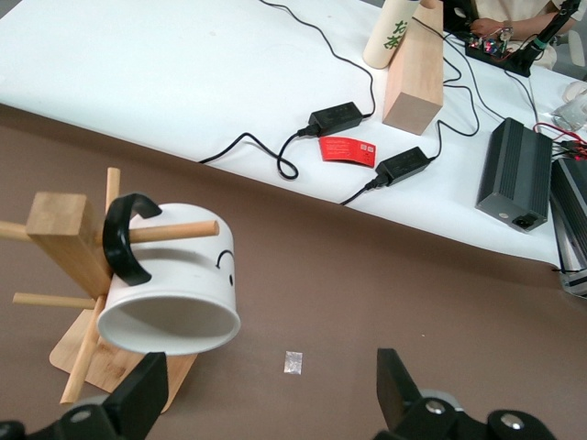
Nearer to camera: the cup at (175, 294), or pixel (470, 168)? The cup at (175, 294).
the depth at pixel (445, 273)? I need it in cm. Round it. 63 centimetres.
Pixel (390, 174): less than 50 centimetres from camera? No.
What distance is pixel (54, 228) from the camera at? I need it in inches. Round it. 7 inches.
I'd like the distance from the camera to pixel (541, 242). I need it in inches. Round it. 28 inches.
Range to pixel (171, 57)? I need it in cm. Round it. 74 centimetres.
